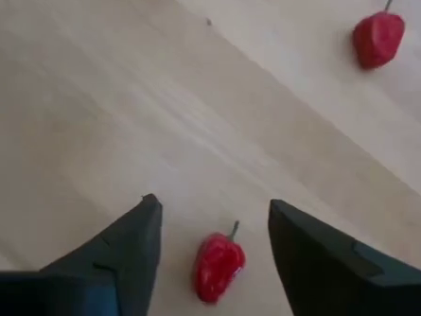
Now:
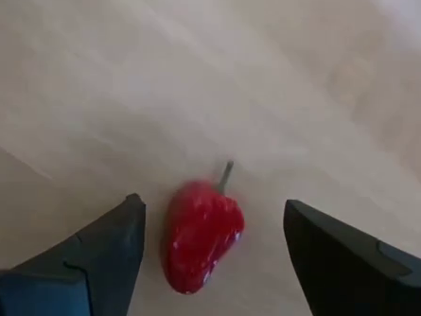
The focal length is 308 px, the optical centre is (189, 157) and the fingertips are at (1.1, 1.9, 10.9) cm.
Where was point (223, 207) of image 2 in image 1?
[232, 250]
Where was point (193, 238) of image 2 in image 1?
[213, 268]
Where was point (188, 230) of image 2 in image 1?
[210, 263]
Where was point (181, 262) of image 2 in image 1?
[205, 283]
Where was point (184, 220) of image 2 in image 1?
[207, 258]
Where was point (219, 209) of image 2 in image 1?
[229, 251]
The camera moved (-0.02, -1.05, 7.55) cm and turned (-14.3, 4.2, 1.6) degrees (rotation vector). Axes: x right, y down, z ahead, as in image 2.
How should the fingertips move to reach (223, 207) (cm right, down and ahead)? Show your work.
In image 1: (232, 250)
Lens distortion: small
Corrected for the turn = (232, 250) rotated by (14.3, -4.2, -1.6) degrees = (209, 169)
Disparity in y = 169 - 207 = -38 px
Pixels from centre = 169 - 157 = 12 px
Depth = (focal length * move down - pixels from centre * move ahead) / disparity = (308 * (-1.05) - 12 * 7.55) / (-38) = (-323.4 - 90.6) / (-38) = -414 / (-38) = 10.9 cm
Right of the camera = (x - centre x) * depth / focal length = (223 - 189) * 10.9 / 308 = 1.2 cm
Down from the camera = (y - centre y) * depth / focal length = (207 - 157) * 10.9 / 308 = 1.8 cm
Offset = (right, down, depth) - fingertips = (1.2, 1.8, 10.9) - (1.1, 1.9, 10.9) = (0.1, -0.1, 0.0) cm
Between the fingers? yes
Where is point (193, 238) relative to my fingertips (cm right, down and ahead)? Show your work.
In image 1: (213, 268)
Lens distortion: small
Corrected for the turn = (213, 268) rotated by (14.3, -4.2, -1.6) degrees = (191, 186)
Disparity in y = 186 - 238 = -52 px
Pixels from centre = 186 - 157 = 29 px
Depth = (focal length * move down - pixels from centre * move ahead) / disparity = (308 * (-1.05) - 29 * 7.55) / (-52) = (-323.4 - 218.95) / (-52) = -542.35 / (-52) = 10.4 cm
Right of the camera = (x - centre x) * depth / focal length = (193 - 189) * 10.4 / 308 = 0.1 cm
Down from the camera = (y - centre y) * depth / focal length = (238 - 157) * 10.4 / 308 = 2.7 cm
Offset = (right, down, depth) - fingertips = (0.1, 2.7, 10.4) - (1.1, 1.9, 10.9) = (-1.0, 0.8, -0.5) cm
Between the fingers? yes
